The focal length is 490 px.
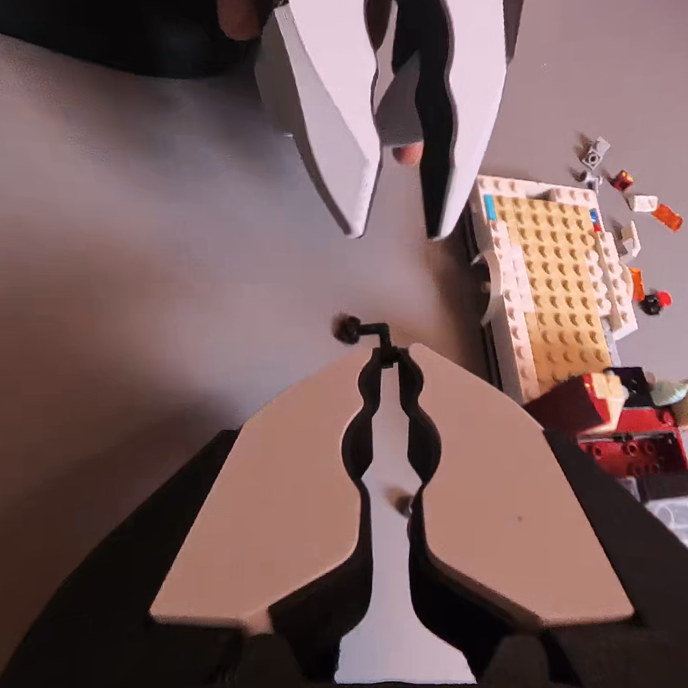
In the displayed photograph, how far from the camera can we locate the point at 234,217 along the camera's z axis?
0.683 ft

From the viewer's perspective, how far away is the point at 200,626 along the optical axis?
6.2 centimetres

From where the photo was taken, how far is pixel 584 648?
2.14 inches

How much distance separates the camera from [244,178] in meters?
0.216

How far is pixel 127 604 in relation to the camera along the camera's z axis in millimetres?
65

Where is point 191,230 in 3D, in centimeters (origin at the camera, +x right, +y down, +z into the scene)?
(-5.7, -4.2, 20.2)

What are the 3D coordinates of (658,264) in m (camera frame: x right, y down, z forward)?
(0.170, -0.042, 0.250)

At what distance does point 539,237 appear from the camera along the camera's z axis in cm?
21.2

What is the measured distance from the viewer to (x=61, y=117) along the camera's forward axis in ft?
0.687

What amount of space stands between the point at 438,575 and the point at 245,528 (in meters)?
0.030

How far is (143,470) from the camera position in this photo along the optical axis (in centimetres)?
16.4

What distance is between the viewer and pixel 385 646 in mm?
155

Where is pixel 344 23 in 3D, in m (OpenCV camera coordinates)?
(0.001, -0.080, 0.132)
